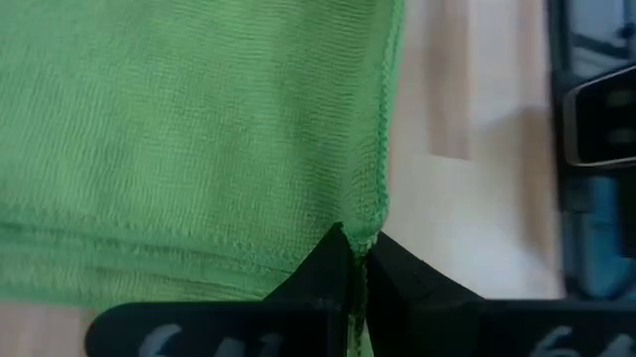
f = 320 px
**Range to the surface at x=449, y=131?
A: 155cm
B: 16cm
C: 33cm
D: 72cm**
B

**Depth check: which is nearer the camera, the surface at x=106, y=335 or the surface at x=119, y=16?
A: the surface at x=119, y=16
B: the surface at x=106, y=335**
B

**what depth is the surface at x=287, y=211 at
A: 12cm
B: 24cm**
A

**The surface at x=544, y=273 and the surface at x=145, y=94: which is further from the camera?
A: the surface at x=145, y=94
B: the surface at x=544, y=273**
B

